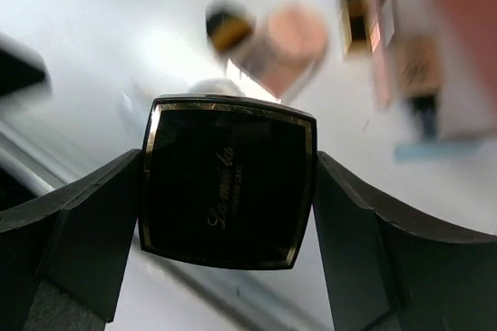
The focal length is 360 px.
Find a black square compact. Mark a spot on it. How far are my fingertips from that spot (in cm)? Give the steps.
Where the fingertips would meet: pixel (226, 159), depth ~ 14.9 cm
Black square compact: pixel (230, 160), depth ~ 12.9 cm
Forward = object depth - fingertip depth = 12.9 - 14.9 = -2.0 cm
Right of the fingertips ~ 0.2 cm
Down from the fingertips ~ -0.2 cm
Distance = sqrt(forward**2 + right**2 + down**2) = sqrt((-2.0)**2 + 0.2**2 + (-0.2)**2) = 2.0 cm
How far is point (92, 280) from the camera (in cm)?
9.8
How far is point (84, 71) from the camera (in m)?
0.362
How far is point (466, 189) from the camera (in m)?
0.312
